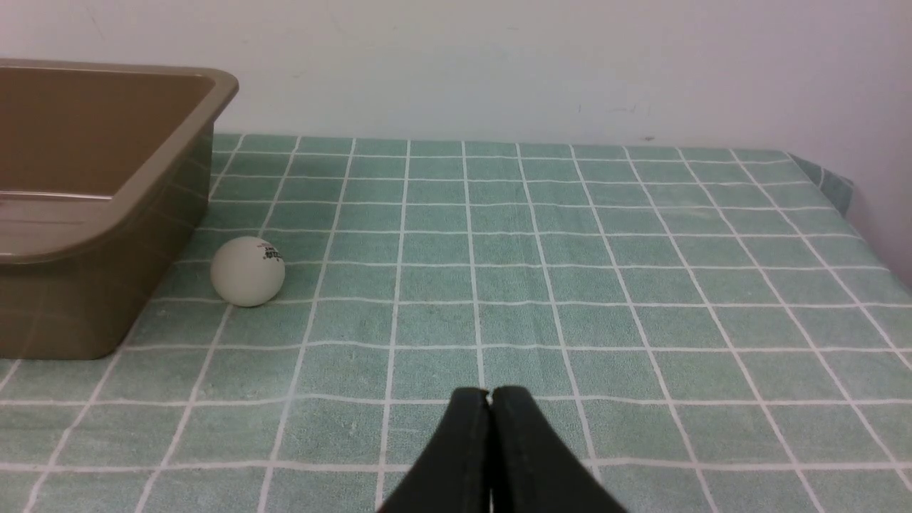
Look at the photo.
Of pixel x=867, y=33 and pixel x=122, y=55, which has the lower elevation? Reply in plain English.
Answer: The one that's lower is pixel x=122, y=55.
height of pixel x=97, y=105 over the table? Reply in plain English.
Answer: Relative to the table, the height of pixel x=97, y=105 is 7.0 cm.
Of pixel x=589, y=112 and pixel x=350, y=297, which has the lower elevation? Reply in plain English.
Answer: The one that's lower is pixel x=350, y=297.
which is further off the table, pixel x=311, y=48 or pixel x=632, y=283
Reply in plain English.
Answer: Of pixel x=311, y=48 and pixel x=632, y=283, pixel x=311, y=48 is higher.
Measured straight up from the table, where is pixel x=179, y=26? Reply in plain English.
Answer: Relative to the table, the height of pixel x=179, y=26 is 9.3 cm.
